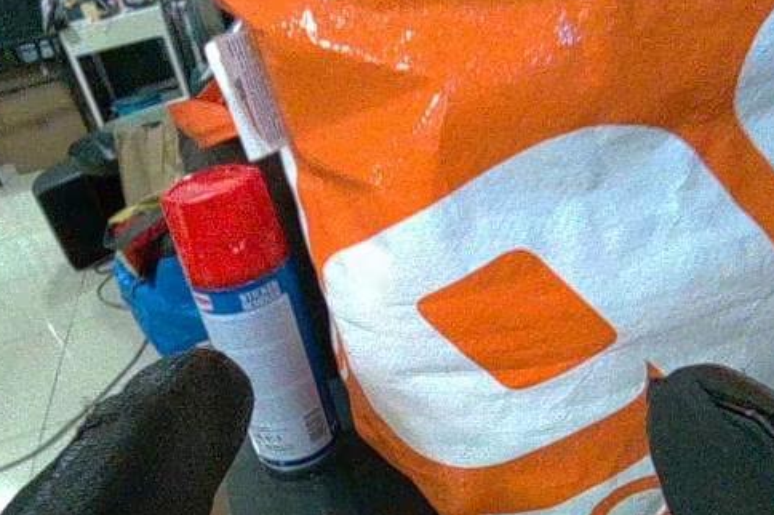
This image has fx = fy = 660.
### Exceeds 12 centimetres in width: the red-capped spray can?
no

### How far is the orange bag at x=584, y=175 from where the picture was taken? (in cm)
Maybe 23.0 centimetres.

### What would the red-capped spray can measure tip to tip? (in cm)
Around 19.9 centimetres, longest side.

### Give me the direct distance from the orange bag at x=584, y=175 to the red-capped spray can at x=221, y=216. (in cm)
Around 19.2 centimetres, point to point.

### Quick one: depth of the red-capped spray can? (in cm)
Maybe 34.0 centimetres.

